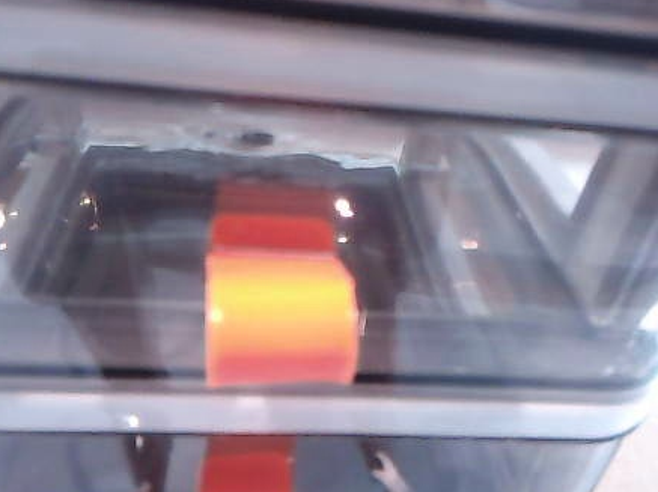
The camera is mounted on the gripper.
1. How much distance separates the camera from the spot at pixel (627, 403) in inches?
4.3
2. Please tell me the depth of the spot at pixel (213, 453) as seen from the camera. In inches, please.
4.3
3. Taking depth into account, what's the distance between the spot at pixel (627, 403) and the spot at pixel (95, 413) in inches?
3.3
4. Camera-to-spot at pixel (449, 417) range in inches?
4.3
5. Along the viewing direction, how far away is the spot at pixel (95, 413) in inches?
4.1
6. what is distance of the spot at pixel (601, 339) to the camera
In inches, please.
4.4
